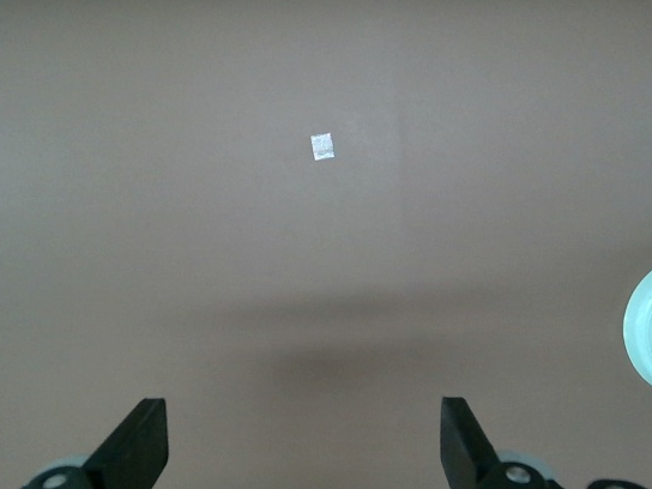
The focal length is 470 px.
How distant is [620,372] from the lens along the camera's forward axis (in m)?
0.56

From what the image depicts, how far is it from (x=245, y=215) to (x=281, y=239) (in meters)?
0.05

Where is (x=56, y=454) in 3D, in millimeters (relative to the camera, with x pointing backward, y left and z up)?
(-606, 347, -271)

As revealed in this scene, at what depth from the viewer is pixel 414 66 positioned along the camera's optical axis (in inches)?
21.20

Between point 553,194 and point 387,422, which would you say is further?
point 387,422

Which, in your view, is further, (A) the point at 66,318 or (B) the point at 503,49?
(A) the point at 66,318

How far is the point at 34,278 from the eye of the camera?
0.59 meters

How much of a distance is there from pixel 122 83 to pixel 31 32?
0.419 ft

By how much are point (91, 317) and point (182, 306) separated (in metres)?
0.12

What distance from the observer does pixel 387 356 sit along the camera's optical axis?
0.57m

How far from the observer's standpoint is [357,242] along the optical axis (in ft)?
1.84

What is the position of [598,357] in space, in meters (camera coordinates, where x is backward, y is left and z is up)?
(-0.558, -0.331, -0.138)

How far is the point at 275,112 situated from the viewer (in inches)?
21.73

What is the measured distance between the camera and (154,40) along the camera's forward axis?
55.2cm

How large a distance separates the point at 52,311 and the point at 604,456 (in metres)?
0.71

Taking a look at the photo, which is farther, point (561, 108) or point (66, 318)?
point (66, 318)

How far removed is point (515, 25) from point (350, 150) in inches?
9.46

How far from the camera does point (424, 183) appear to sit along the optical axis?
1.805 feet

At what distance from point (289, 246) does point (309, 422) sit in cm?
22.2

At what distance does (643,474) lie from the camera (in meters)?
0.57

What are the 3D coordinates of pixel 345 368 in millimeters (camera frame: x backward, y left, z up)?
(-575, -24, -152)
